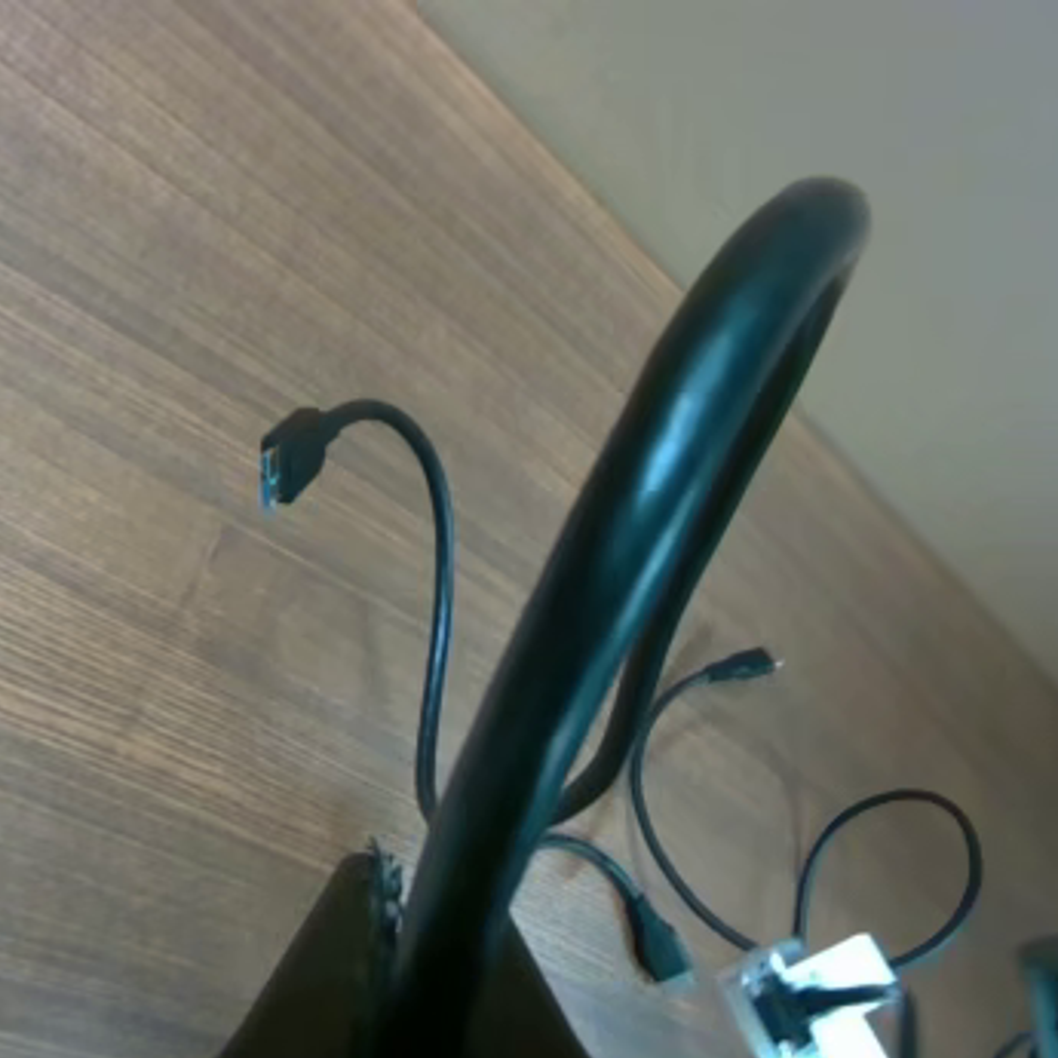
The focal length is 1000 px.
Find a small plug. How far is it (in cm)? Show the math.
Location: (299, 440)
Opposite edges: (295, 412), (295, 495)
Apparent span = 495 − 412 = 83 px
Actual span ≈ 3.4 cm
Distance = focal length × actual span / apparent span = 1000 × 3.4 / 83 = 41.0 cm
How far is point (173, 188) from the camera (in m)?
0.38
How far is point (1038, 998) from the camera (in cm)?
27.6
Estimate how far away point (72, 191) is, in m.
0.36
